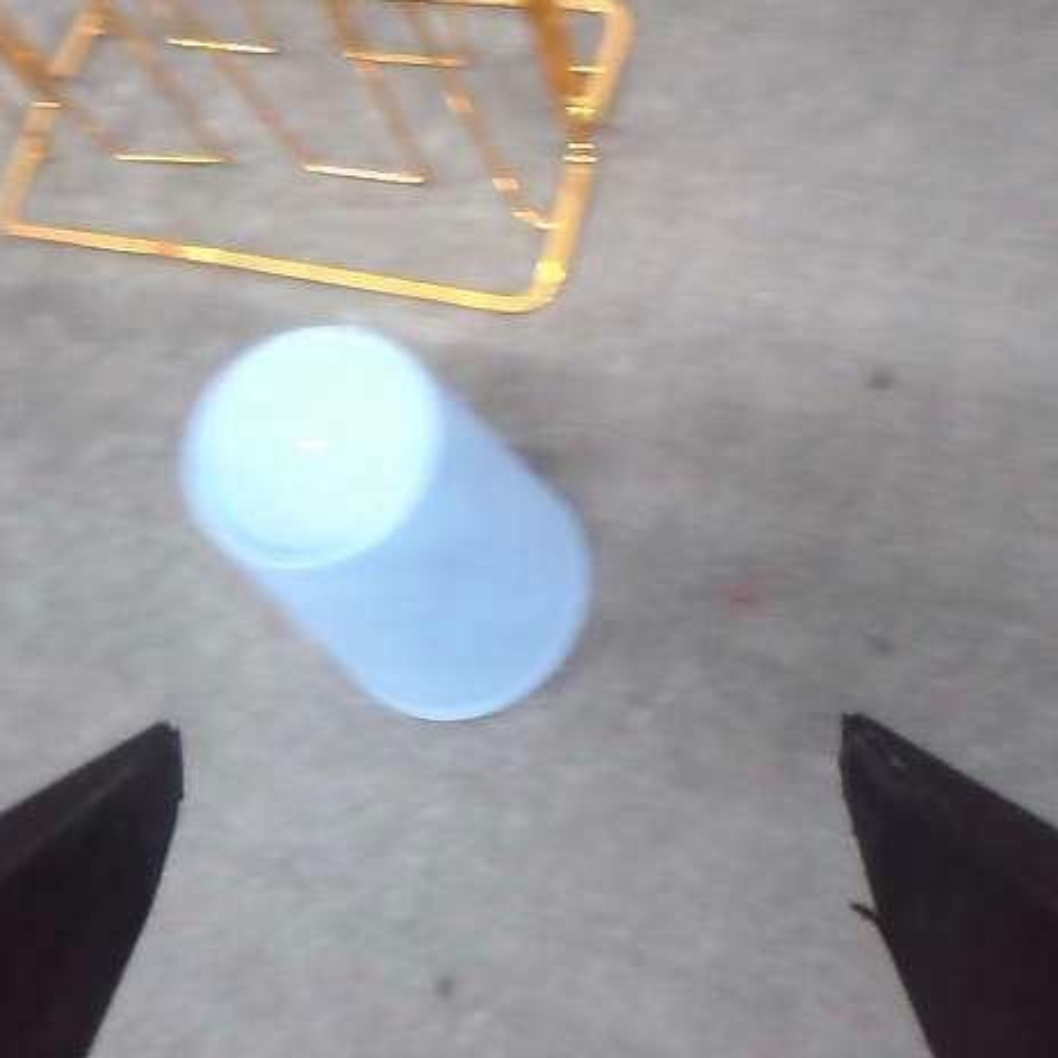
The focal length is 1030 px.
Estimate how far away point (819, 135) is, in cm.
33.9
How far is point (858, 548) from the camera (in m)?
0.290
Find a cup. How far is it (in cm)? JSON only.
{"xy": [343, 477], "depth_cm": 21.1}
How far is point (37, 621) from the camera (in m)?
0.341
